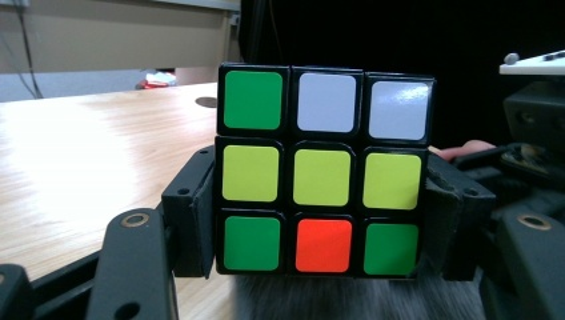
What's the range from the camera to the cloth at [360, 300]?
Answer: 8.3 in.
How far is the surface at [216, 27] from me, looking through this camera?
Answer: 69.5 in.
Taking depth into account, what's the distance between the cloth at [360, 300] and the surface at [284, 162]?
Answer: 6.8 in.
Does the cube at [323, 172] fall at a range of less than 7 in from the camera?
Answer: Yes.
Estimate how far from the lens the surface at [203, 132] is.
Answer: 15.2 in.
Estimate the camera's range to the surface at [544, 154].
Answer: 6.4 in.
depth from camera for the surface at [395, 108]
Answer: 3.2 in.
